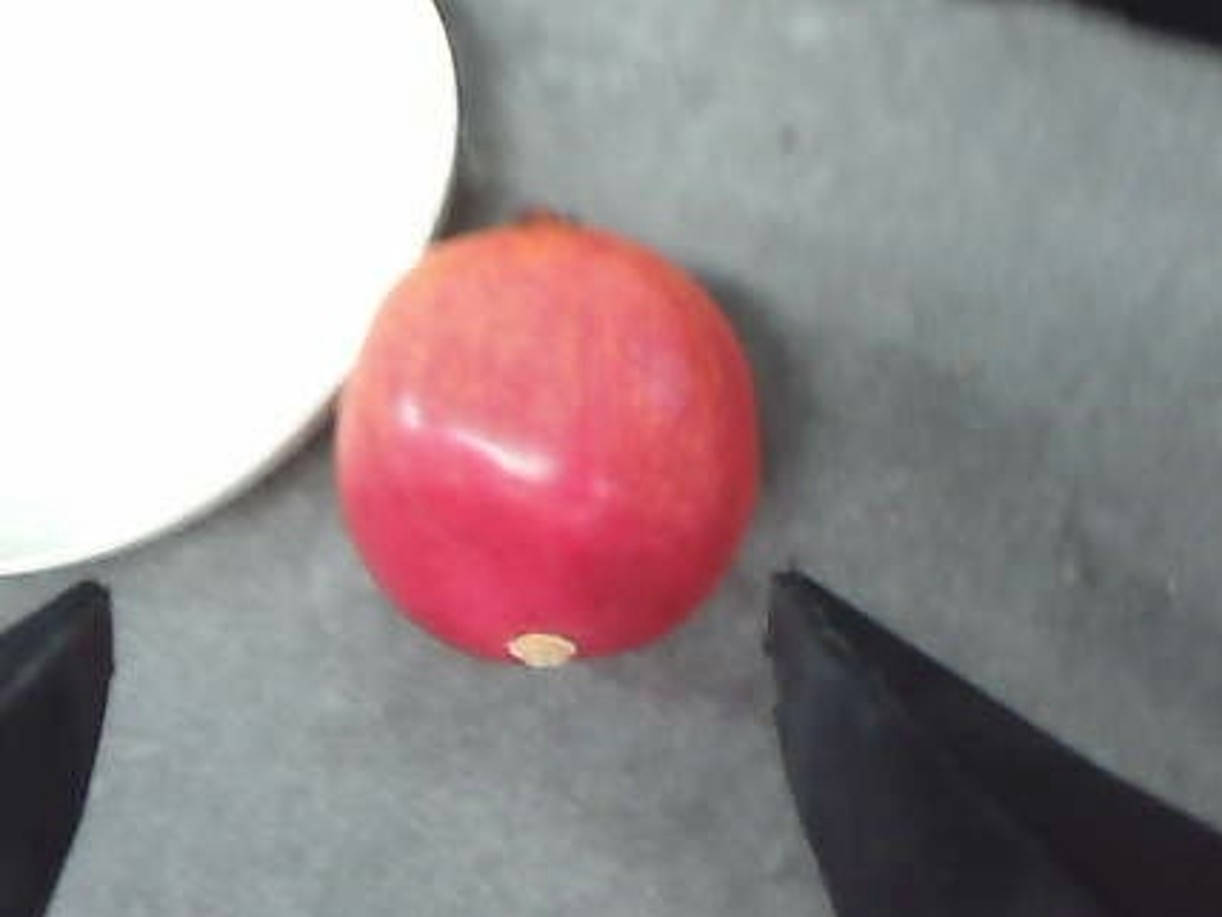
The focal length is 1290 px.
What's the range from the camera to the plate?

35.6 cm

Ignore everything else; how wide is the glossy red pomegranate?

7.3 cm

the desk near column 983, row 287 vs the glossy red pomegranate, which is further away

the desk

